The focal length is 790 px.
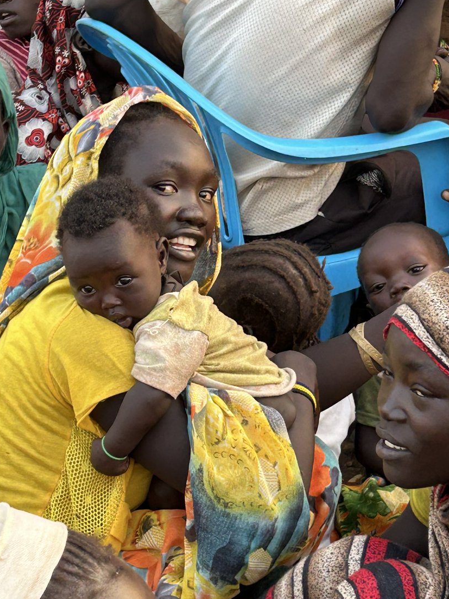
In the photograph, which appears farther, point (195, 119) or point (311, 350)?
point (195, 119)

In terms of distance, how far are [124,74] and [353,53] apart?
1.02 meters

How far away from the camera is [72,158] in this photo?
7.50ft

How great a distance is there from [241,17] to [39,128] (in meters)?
1.27

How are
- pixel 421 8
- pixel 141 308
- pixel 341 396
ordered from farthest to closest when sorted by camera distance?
pixel 421 8 → pixel 341 396 → pixel 141 308

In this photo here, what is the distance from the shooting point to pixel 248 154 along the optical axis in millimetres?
3197

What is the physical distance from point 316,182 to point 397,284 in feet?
1.77

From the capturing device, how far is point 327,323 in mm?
3370

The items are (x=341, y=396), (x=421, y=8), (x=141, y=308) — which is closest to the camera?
(x=141, y=308)

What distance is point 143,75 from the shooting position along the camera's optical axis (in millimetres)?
3341

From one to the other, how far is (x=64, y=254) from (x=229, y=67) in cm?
145

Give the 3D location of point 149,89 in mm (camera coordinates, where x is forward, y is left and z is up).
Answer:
(2368, 226, 630)

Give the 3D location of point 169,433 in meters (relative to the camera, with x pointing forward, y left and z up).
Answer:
(1.90, 0.13, -0.32)

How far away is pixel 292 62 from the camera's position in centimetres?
301

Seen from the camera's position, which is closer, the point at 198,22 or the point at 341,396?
the point at 341,396

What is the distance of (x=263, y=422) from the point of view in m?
1.94

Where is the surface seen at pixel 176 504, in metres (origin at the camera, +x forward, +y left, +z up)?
(2.08, 0.13, -0.54)

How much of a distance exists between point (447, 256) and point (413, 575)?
64.8 inches

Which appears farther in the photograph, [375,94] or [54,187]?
[375,94]

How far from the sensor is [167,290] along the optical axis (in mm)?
2115

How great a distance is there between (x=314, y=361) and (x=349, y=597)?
103 cm

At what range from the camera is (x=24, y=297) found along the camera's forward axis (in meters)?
2.17

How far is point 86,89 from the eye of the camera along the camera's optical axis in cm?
384
